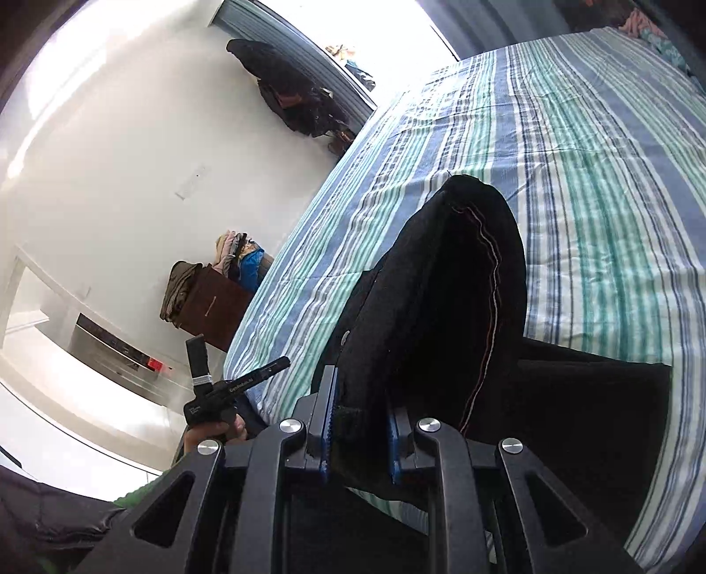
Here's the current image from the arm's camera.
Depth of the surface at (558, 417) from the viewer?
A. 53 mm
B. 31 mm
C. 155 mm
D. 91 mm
C. 155 mm
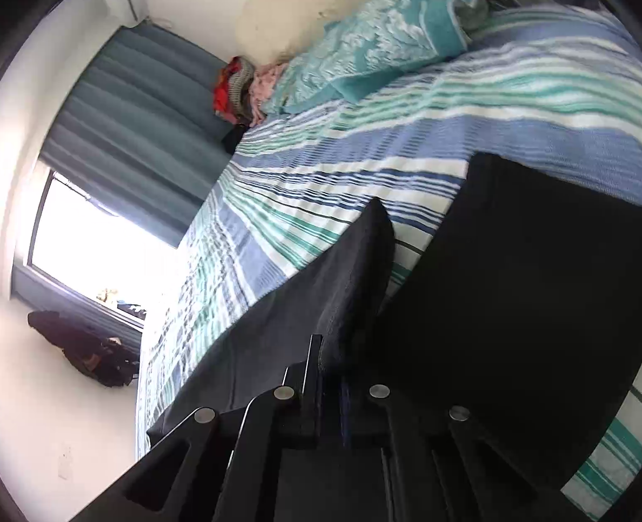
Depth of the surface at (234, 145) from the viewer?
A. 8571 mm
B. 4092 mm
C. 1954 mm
C. 1954 mm
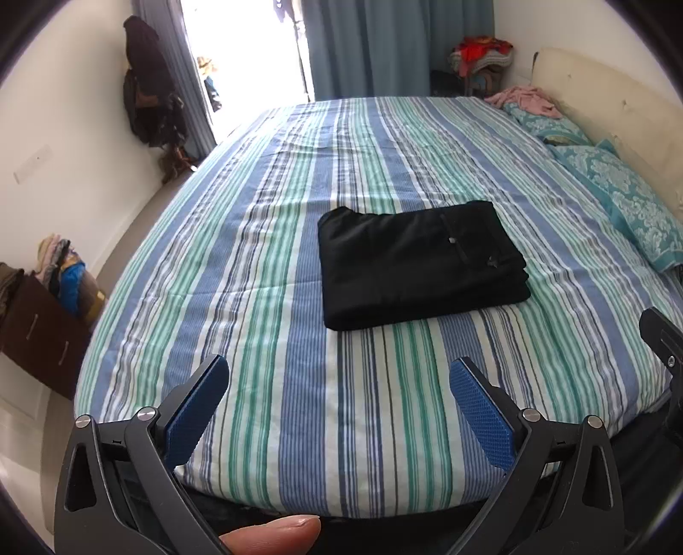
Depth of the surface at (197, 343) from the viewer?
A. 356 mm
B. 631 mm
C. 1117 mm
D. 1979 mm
A. 356 mm
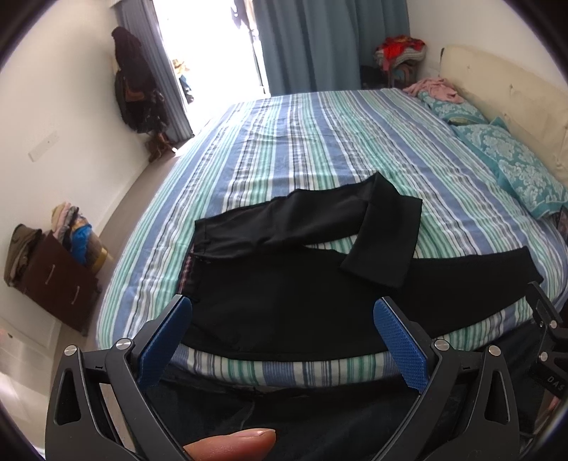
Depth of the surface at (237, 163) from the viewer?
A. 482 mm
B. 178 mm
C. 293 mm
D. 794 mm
D. 794 mm
